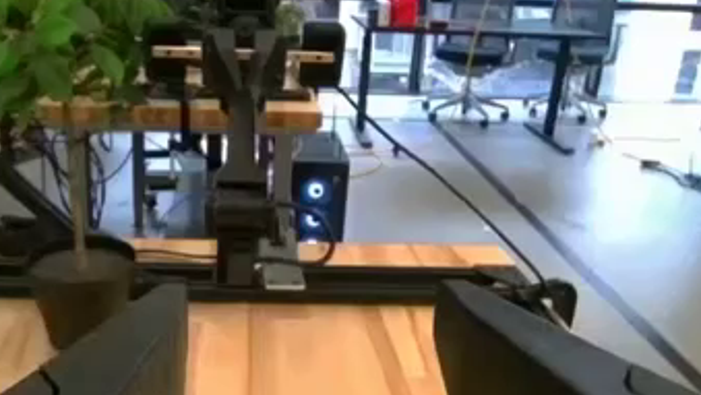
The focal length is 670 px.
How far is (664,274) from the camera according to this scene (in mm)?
2973

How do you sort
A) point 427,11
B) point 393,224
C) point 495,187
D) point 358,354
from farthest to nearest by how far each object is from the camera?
point 427,11 > point 495,187 > point 393,224 > point 358,354

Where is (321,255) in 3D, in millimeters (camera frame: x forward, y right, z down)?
(937, -42, 79)

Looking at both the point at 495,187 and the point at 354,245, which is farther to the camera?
the point at 495,187

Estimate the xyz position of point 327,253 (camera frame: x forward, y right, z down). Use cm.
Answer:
(94.2, -3.4, 7.7)

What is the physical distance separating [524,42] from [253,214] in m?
4.15

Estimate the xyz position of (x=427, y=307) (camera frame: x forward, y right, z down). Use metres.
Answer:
(0.869, 0.093, 0.137)

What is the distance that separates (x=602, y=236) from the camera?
327.7 cm

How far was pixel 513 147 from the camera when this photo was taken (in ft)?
14.93

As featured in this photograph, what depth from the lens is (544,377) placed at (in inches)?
3.25

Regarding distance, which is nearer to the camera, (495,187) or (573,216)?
(573,216)

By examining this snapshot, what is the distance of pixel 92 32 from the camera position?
1.964 feet

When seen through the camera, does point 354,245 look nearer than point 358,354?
No

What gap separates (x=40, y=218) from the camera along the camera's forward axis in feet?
2.52

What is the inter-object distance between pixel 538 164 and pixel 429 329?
3600 millimetres

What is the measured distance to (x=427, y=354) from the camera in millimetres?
771

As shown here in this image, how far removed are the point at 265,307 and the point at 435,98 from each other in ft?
13.09

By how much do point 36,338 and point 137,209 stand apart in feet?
7.40

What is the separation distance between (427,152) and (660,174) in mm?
1364

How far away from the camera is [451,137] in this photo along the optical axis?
4.66m

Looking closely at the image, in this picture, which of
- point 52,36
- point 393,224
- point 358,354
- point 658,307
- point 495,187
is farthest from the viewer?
point 495,187

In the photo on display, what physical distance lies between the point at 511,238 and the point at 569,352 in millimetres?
3152

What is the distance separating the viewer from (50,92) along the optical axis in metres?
0.59
